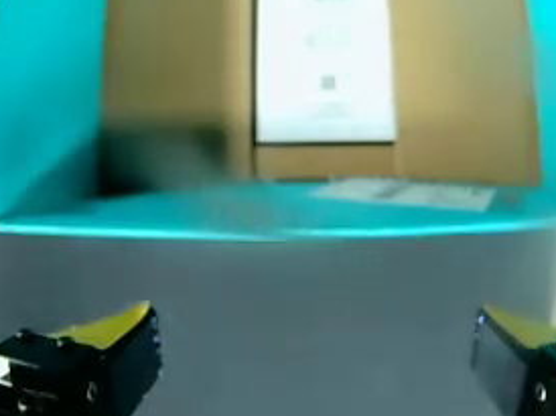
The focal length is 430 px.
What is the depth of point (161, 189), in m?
0.339
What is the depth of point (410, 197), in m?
0.261
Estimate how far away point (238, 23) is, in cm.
34.4
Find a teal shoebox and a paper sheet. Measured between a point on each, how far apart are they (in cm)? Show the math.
Teal shoebox: pixel (45, 47), depth ≈ 24.9 cm
Paper sheet: pixel (323, 47), depth ≈ 34.5 cm
Gap across the image ≈ 19.5 cm
Depth gap = 34.5 - 24.9 = 9.6 cm
Total distance = √(gap across the image² + depth gap²) = √(19.5² + 9.6²) = 21.7 cm
